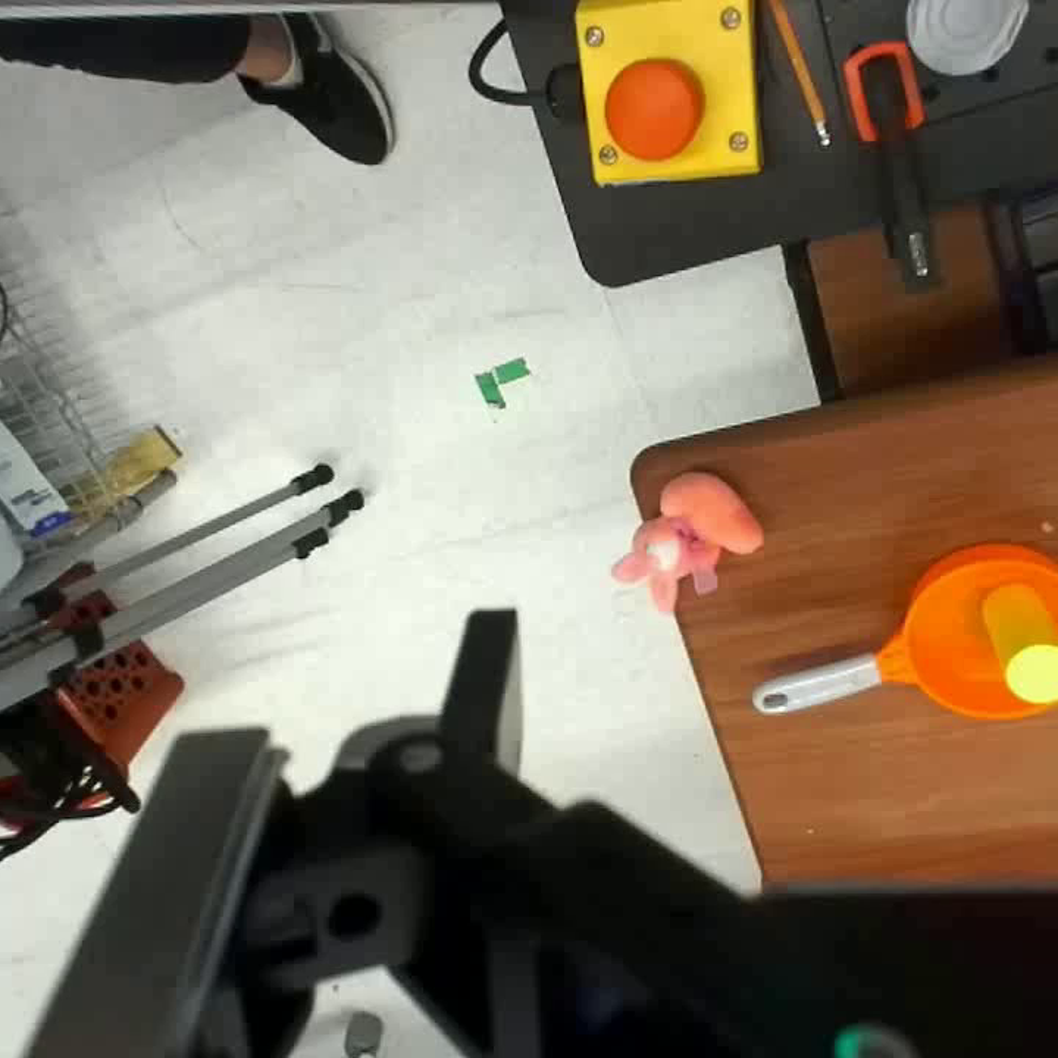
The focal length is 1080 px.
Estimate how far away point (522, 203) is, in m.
1.27
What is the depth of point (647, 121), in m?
0.43
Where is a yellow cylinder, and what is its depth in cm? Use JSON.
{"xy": [1026, 647], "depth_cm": 48.6}
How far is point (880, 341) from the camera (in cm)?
113.1
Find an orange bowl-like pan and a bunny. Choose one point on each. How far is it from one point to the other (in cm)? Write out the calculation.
Orange bowl-like pan: at (961, 692), depth: about 53.9 cm
Bunny: at (710, 513), depth: about 52.2 cm
Gap in the image plane: about 15.5 cm
Depth gap = 53.9 - 52.2 = 1.7 cm
Straight-line distance = sqrt(gap in the image plane^2 + depth gap^2) = sqrt(15.5^2 + 1.7^2) = 15.6 cm
